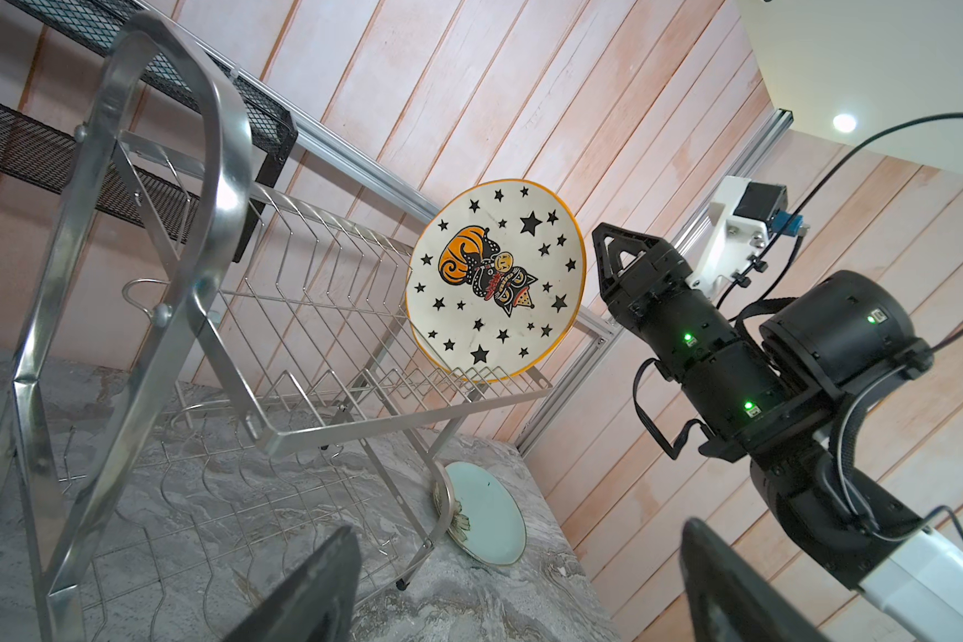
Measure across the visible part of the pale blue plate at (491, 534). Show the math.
True span ≈ 16.4 cm
Edges: (484, 469), (489, 563)
Apparent span = sqrt((489 - 484)^2 + (563 - 469)^2) = 94 px
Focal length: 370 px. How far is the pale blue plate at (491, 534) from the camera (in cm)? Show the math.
Distance = focal length * true span / apparent span = 370 * 16.4 / 94 = 64.6 cm
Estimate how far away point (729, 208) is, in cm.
27.6
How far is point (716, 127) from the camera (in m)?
0.780
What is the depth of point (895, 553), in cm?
20.2
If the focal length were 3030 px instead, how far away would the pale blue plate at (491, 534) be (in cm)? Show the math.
Distance = focal length * true span / apparent span = 3030 * 16.4 / 94 = 528.6 cm
